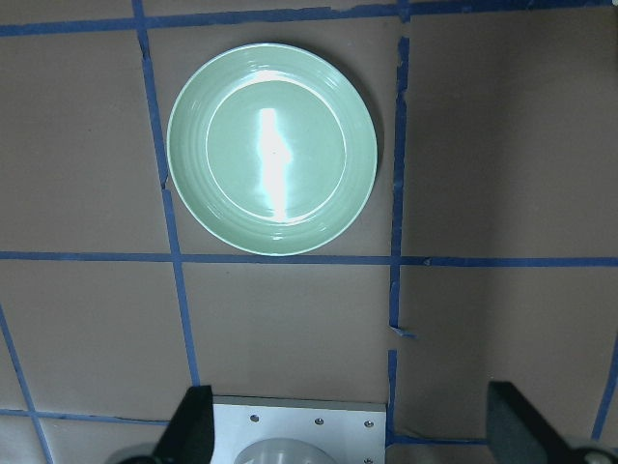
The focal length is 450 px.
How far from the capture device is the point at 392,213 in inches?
17.75

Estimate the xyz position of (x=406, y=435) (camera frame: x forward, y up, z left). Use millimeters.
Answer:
(554, -253, -115)

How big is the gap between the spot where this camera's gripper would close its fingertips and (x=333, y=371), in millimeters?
385

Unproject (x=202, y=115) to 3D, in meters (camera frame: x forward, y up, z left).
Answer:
(0.426, 0.110, 0.106)

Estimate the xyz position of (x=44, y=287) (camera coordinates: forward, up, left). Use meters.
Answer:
(0.528, -0.067, 0.318)

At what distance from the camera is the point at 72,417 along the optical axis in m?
0.602

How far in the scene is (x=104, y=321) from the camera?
537 mm

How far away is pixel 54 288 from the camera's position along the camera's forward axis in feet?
1.731

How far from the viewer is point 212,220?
46.1 centimetres

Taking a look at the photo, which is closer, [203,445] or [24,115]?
[203,445]

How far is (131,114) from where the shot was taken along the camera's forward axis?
17.36 inches

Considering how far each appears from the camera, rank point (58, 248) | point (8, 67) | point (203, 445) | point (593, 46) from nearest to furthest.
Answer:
point (203, 445) < point (593, 46) < point (8, 67) < point (58, 248)

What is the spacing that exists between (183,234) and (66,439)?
376 mm

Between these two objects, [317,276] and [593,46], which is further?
[317,276]

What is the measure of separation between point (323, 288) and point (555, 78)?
299 millimetres

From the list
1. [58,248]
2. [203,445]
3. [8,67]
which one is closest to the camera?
[203,445]

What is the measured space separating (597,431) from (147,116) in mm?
614

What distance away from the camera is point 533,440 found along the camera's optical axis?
4.51 inches

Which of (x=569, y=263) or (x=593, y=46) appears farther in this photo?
(x=569, y=263)

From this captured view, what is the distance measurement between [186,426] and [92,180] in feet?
1.368

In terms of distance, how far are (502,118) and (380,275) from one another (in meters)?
0.194

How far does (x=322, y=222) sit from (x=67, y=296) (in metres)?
0.322

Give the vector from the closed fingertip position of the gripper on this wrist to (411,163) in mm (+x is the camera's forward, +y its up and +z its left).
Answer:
(270, 123, -83)

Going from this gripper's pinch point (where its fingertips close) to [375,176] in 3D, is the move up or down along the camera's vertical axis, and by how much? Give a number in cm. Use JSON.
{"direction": "up", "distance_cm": 11.2}

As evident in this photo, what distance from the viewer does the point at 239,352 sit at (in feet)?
1.750

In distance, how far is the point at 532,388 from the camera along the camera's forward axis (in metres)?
0.511

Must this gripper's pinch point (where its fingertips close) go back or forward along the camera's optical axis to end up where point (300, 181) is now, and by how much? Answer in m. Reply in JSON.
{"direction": "forward", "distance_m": 0.285}
